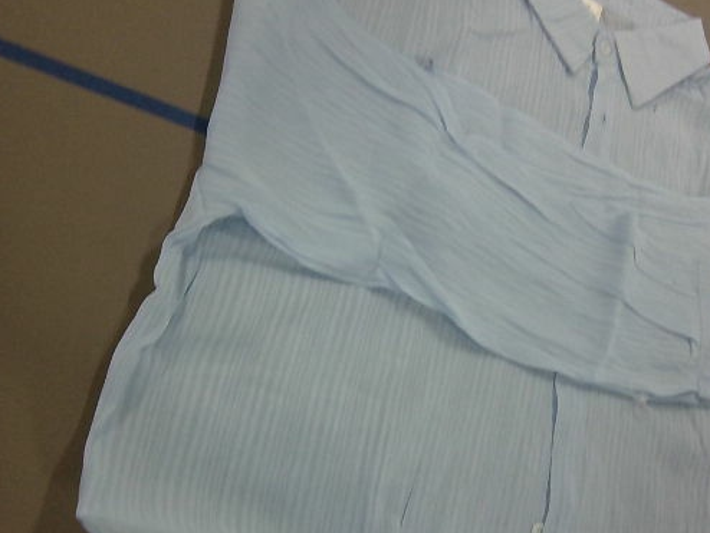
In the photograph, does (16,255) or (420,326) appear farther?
(420,326)

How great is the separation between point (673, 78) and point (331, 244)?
0.362 m

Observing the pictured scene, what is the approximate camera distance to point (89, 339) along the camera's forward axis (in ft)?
1.068

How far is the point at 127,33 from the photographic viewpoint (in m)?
0.382

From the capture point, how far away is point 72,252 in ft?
1.101

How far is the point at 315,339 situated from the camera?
0.373 m

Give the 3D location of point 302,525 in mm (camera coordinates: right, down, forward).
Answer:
(-27, 134, 340)

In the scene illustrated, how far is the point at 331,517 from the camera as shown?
0.347m

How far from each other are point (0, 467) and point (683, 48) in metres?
0.603

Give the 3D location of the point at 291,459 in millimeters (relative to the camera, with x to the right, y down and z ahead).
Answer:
(-34, 101, 348)

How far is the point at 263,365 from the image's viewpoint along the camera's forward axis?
1.170ft

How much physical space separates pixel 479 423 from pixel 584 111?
0.262 meters

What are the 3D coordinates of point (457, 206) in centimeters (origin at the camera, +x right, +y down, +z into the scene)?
(6.7, -3.9, 43.8)

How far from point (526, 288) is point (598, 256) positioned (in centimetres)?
7.1

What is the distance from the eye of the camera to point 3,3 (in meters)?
0.358

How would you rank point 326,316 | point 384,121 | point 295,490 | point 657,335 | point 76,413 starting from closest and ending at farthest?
point 76,413, point 295,490, point 326,316, point 384,121, point 657,335

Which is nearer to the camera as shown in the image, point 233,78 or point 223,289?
point 223,289

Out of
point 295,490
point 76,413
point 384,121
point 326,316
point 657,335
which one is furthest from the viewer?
point 657,335

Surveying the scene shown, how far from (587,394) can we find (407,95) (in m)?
0.231

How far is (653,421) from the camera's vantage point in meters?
0.455

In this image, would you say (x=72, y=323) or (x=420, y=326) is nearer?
(x=72, y=323)

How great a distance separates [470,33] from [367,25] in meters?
0.083

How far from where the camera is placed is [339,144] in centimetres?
41.7
